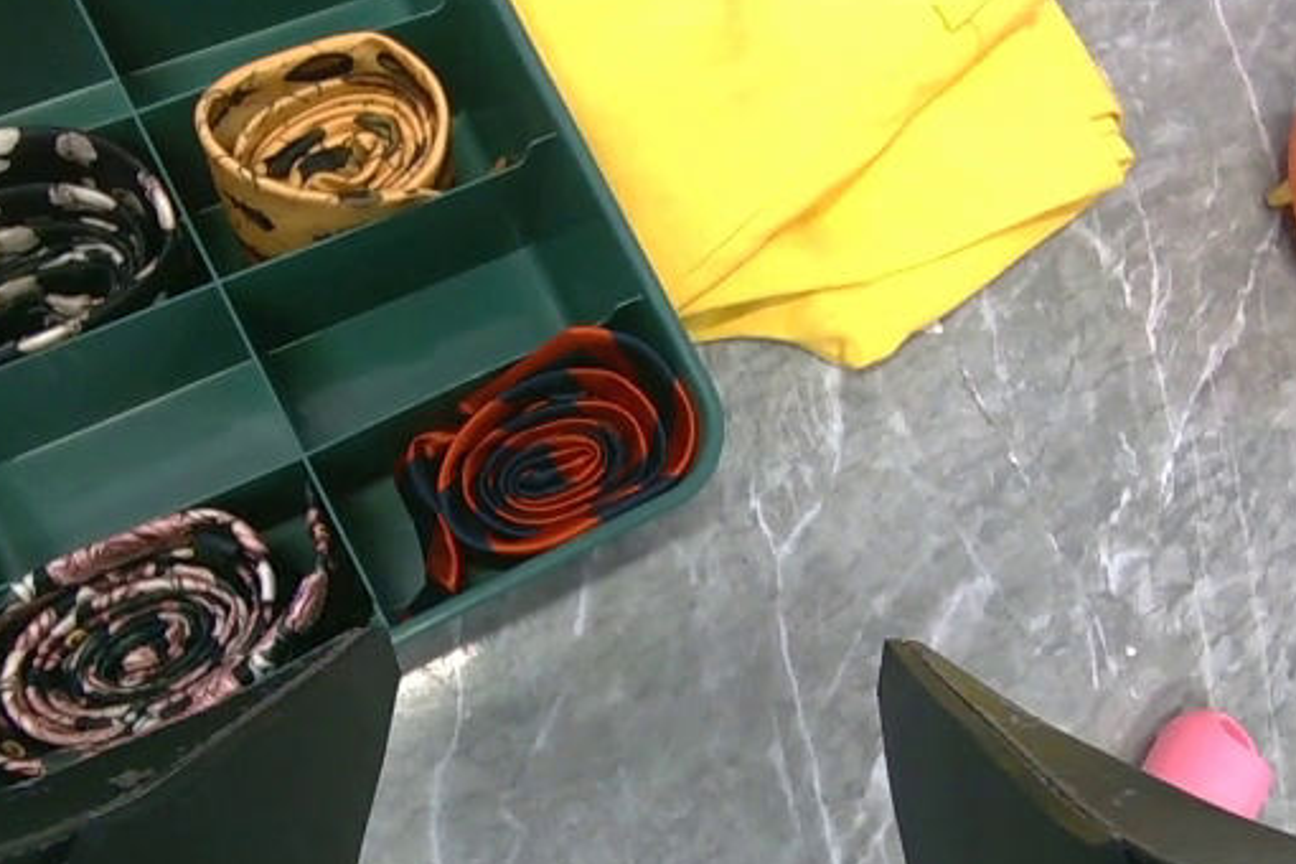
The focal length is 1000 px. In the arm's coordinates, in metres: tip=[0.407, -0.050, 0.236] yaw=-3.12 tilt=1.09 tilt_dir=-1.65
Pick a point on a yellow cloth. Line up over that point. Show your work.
Yellow cloth: pixel (839, 115)
Going straight down, the gripper lands at: (549, 704)
Offset right in the picture ≈ 0.103 m
Offset up in the picture ≈ 0.226 m
Picture right, in the arm's axes = (cos(yaw), sin(yaw)) = (cos(-3.12), sin(-3.12)) = (-1.000, -0.022)
Picture up, in the arm's axes = (-sin(yaw), cos(yaw)) = (0.022, -1.000)
Move = offset right × picture right + offset up × picture up = 0.103 × (-1.000, -0.022) + 0.226 × (0.022, -1.000) = (-0.098, -0.228) m
Target = tip + move = (0.407, -0.050) + (-0.098, -0.228) = (0.309, -0.278) m
Distance to move = √((-0.098)² + (-0.228)²) = 0.248 m
Lined up before the move (within 0.02 m)? 0.248 ≥ 0.02, so no
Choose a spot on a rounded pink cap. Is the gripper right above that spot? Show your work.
Rounded pink cap: pixel (1205, 756)
Going straight down, the gripper lands at: (549, 704)
Offset right in the picture ≈ 0.245 m
Offset up in the picture ≈ -0.017 m
Picture right, in the arm's axes = (cos(yaw), sin(yaw)) = (cos(-3.12), sin(-3.12)) = (-1.000, -0.022)
Picture up, in the arm's axes = (-sin(yaw), cos(yaw)) = (0.022, -1.000)
Move = offset right × picture right + offset up × picture up = 0.245 × (-1.000, -0.022) + (-0.017) × (0.022, -1.000) = (-0.245, 0.012) m
Target = tip + move = (0.407, -0.050) + (-0.245, 0.012) = (0.162, -0.038) m
Distance to move = √((-0.245)² + 0.012²) = 0.245 m
Lined up (within 0.02 m)? 0.245 ≥ 0.02, so no
